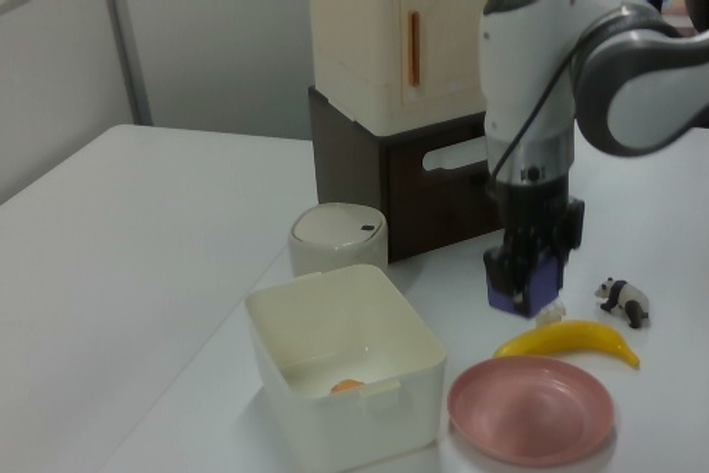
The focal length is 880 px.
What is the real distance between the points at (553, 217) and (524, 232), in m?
0.035
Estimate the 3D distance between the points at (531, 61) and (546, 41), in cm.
2.1
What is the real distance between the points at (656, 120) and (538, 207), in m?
0.182
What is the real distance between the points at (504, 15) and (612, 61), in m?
0.113
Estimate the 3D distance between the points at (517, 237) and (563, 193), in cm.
6.6
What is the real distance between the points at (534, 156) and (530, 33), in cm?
12.0
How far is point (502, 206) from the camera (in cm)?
92.4
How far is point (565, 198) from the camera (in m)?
0.913
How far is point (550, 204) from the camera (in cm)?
90.2
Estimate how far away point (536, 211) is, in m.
0.905
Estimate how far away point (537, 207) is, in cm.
90.2
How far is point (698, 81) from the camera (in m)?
0.725
